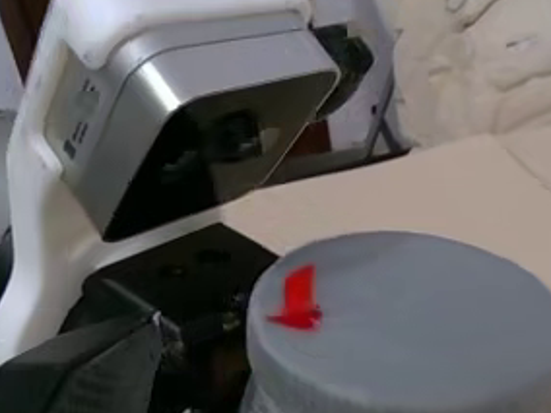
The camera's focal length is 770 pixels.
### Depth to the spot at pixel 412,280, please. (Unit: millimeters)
111

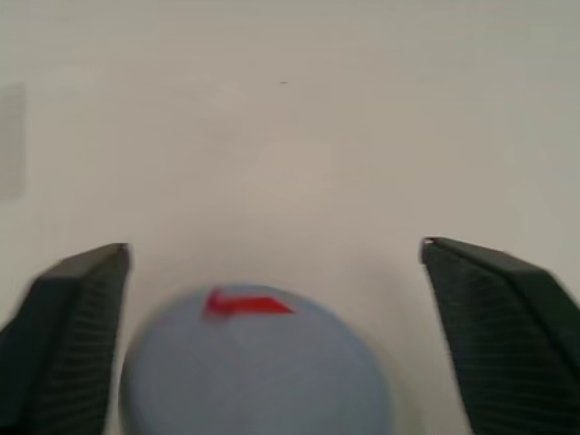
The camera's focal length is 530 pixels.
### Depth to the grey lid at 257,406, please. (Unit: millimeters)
79

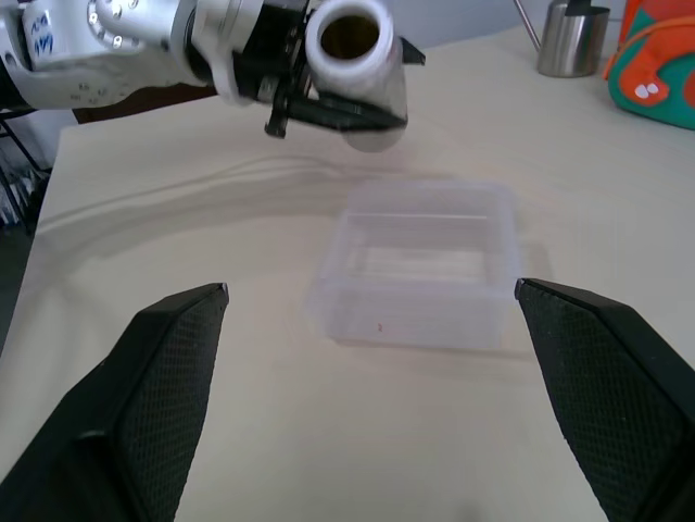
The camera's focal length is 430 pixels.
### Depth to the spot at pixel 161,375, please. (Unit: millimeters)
65

